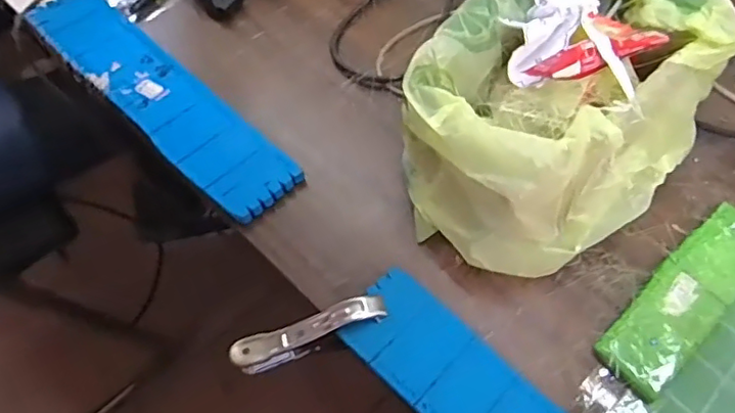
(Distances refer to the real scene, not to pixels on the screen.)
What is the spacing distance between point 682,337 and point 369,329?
23.5 cm

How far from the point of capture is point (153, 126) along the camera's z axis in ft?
1.945

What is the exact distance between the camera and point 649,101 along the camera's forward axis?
0.446 metres

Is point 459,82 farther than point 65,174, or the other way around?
point 65,174

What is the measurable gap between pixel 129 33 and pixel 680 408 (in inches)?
23.81

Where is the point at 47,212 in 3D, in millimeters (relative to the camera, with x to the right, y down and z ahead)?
(-377, 4, 836)

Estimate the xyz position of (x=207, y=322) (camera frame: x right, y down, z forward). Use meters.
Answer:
(-0.294, 0.221, 1.278)

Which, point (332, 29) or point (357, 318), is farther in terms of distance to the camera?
point (332, 29)

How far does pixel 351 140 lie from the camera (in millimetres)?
579

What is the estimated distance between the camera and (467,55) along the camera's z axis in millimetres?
466

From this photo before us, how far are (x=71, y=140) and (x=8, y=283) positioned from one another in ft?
1.183

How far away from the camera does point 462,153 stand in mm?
427

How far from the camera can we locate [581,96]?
1.474 feet

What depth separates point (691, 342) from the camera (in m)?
0.427

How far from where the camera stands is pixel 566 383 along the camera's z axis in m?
0.438

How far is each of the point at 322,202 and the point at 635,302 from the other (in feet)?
0.896

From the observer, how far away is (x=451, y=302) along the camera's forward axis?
0.482m

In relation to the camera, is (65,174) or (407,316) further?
(65,174)

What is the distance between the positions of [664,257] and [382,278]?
22.9 centimetres

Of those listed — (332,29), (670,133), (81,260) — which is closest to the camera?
(670,133)

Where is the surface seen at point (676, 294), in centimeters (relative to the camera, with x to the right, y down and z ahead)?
(24.1, 7.0, 44.7)

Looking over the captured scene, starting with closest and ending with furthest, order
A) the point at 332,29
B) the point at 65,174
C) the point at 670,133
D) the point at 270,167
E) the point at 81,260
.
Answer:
the point at 670,133 < the point at 270,167 < the point at 332,29 < the point at 81,260 < the point at 65,174

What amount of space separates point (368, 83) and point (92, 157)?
728 mm
